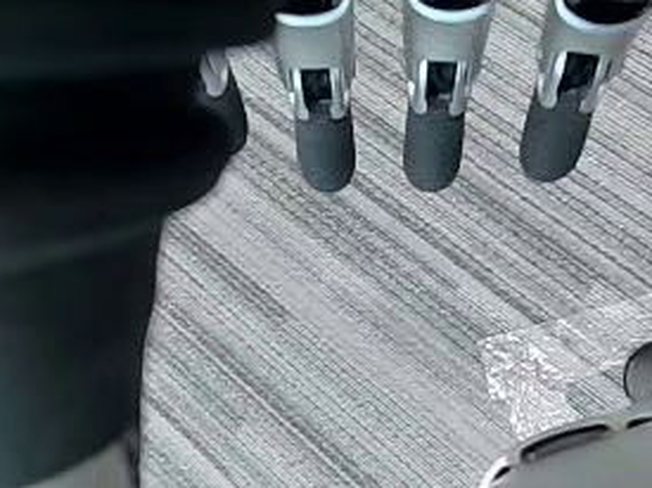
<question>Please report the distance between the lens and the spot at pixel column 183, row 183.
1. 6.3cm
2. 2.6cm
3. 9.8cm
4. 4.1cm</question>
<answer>1.</answer>
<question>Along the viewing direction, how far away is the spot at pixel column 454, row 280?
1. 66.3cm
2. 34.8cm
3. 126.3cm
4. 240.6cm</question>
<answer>1.</answer>
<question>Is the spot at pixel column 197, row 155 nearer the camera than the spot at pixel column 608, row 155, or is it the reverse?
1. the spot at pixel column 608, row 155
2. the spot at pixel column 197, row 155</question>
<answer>2.</answer>
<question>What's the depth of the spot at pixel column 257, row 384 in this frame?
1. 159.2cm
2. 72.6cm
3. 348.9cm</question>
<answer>2.</answer>
